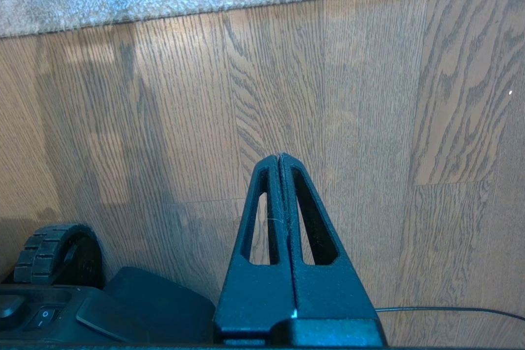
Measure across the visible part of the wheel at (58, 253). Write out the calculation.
Actual size ≈ 12.9 cm
Edge pixels: (20, 252), (101, 256)
Size in the image = sqrt((101 - 20)^2 + (256 - 252)^2) = 81 px
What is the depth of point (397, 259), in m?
0.54
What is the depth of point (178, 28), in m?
0.41
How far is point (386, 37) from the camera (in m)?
0.40
